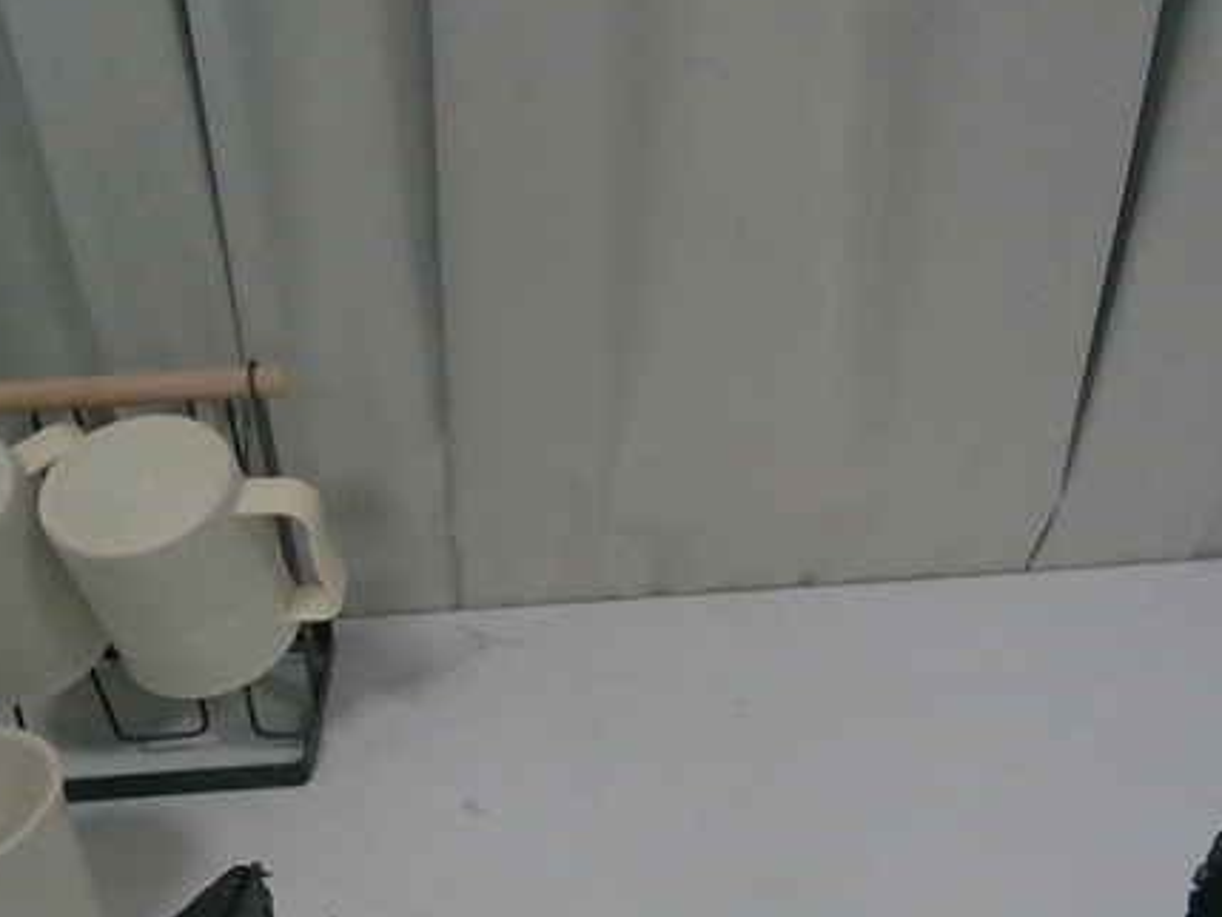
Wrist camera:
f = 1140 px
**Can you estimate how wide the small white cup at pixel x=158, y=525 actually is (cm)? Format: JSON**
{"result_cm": 9.3}

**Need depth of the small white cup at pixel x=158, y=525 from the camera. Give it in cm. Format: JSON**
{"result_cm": 42.7}

